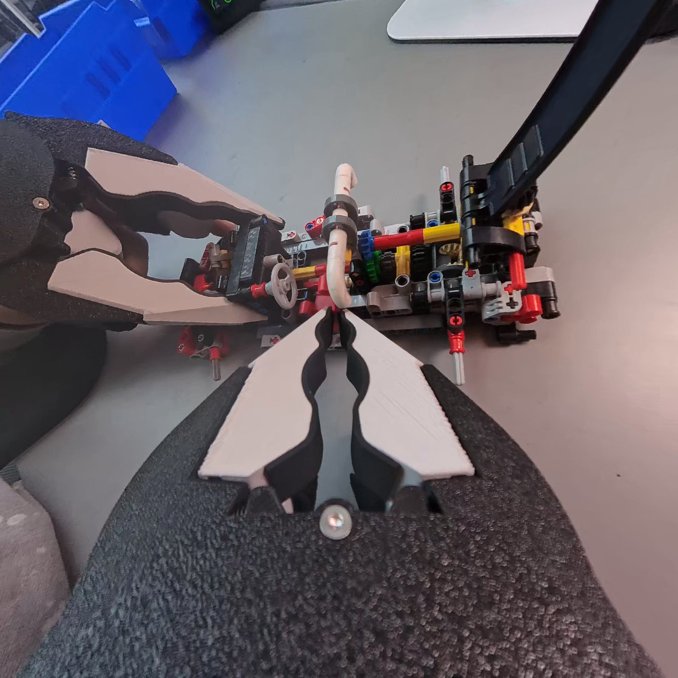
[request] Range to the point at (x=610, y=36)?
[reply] approximately 67 millimetres
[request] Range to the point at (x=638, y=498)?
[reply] approximately 110 millimetres
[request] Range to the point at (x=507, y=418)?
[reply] approximately 134 millimetres
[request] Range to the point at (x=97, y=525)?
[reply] approximately 194 millimetres
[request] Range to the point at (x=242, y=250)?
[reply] approximately 164 millimetres
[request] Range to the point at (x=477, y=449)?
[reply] approximately 69 millimetres
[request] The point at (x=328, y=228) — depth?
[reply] approximately 127 millimetres
